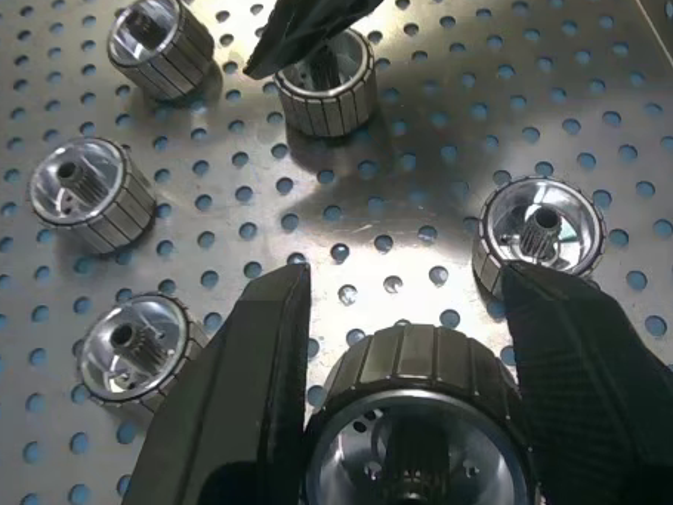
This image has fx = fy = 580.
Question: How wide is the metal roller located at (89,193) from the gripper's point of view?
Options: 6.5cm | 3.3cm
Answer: 3.3cm

